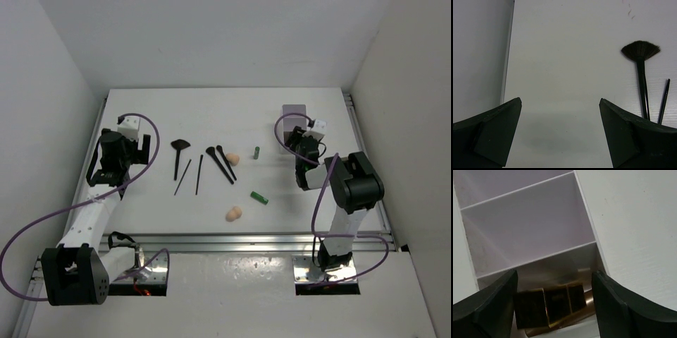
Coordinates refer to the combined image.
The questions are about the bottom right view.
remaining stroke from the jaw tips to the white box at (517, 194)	5.4 cm.
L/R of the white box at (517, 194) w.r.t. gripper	Left.
